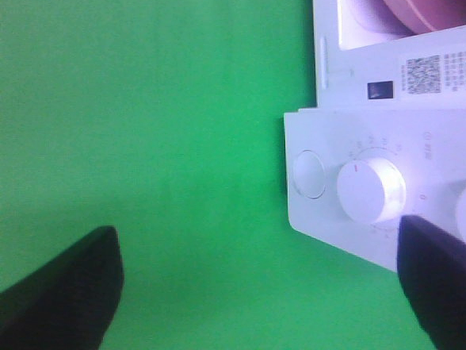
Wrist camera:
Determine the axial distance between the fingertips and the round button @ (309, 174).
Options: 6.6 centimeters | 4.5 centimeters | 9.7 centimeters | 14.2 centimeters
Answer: 14.2 centimeters
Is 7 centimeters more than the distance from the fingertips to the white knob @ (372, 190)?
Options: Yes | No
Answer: No
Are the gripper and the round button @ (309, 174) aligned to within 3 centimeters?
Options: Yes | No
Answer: No
